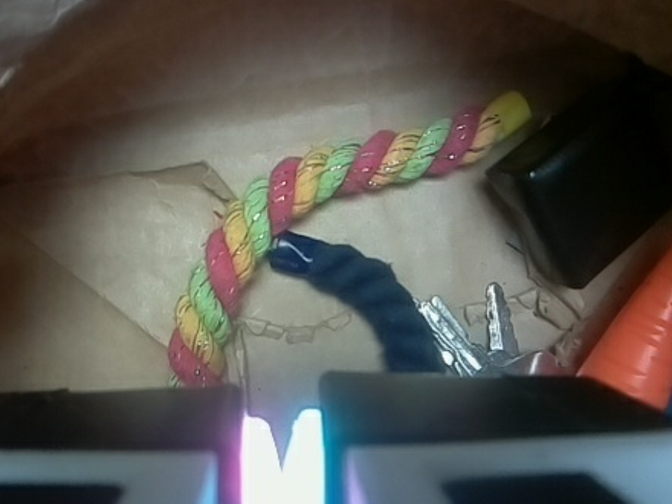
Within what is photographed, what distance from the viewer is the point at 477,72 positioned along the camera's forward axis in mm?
182

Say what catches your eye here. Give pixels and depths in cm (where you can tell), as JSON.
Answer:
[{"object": "brown paper bag", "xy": [104, 5]}, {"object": "orange cone", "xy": [651, 318], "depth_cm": 14.8}, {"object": "black box", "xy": [591, 180], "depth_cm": 15.7}, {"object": "multicolored rope", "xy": [286, 196]}, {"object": "navy blue rope", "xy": [371, 295]}]

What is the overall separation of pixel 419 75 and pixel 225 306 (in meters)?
0.105

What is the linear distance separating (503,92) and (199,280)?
0.408ft

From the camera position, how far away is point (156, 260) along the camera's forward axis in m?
0.170

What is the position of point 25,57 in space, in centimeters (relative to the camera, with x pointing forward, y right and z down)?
(9.4, -6.3, -4.0)

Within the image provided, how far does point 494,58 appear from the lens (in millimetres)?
181

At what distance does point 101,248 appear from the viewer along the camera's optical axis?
0.553ft

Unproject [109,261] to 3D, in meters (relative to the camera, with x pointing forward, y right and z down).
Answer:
(0.169, -0.079, 0.004)

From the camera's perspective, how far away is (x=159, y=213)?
6.74 inches

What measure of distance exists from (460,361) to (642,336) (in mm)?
54

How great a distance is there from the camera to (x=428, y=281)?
0.180m

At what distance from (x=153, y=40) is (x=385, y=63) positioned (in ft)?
0.260

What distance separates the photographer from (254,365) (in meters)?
0.173

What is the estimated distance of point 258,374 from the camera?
173mm
